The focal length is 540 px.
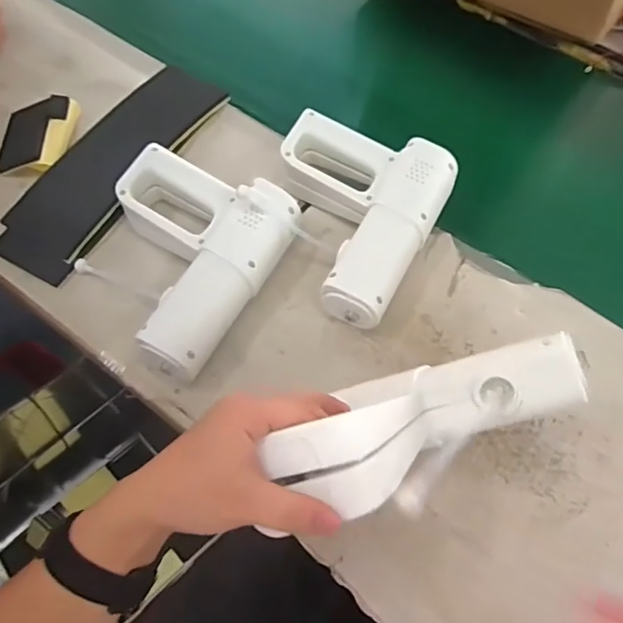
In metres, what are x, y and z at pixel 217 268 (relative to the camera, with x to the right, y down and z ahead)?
(-0.090, -0.041, 0.522)

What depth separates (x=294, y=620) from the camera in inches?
20.50

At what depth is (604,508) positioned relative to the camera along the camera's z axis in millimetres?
475

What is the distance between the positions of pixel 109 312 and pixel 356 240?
0.267 meters

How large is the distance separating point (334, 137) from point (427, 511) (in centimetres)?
41.1

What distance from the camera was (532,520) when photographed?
1.536 feet

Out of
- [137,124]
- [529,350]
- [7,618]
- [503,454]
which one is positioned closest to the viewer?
[7,618]

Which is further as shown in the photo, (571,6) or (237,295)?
(571,6)

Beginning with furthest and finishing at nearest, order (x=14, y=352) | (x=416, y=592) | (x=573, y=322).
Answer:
(x=14, y=352), (x=573, y=322), (x=416, y=592)

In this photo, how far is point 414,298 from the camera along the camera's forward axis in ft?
1.856

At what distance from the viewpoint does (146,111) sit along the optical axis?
2.334 ft

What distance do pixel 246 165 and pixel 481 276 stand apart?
1.033ft

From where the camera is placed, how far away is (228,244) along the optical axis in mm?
535

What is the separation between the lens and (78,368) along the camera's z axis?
924 mm

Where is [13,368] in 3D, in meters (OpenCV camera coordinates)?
(-0.726, 0.138, 1.324)

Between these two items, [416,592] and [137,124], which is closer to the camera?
[416,592]

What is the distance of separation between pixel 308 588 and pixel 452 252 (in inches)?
14.78

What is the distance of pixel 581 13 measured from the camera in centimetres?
71.0

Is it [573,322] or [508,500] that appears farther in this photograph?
[573,322]

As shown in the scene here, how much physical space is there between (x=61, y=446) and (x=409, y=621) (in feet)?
2.672

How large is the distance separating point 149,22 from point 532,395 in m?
0.955

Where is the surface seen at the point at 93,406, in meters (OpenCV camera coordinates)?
(-0.412, 0.180, 1.024)

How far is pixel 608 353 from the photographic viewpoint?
1.712ft
